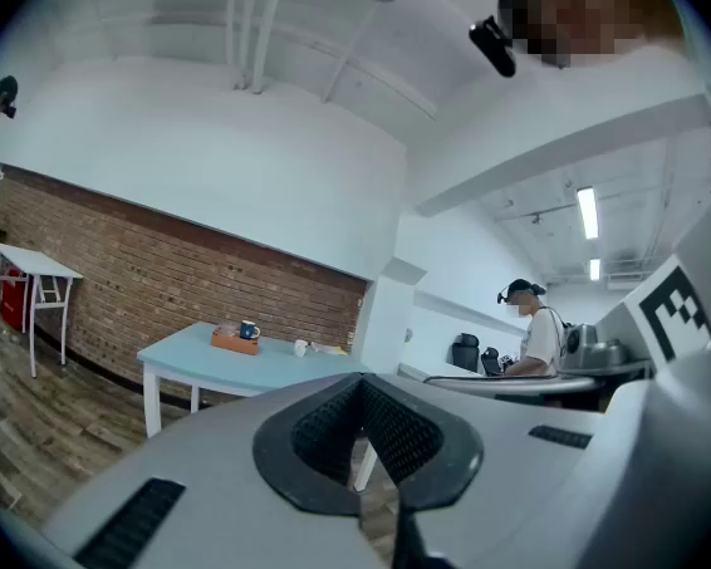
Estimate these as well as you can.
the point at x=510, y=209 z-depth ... 218 centimetres
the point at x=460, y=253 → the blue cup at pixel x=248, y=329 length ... 232 centimetres
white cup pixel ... x=299, y=347
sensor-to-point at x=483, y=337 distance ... 259 centimetres
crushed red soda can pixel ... not visible
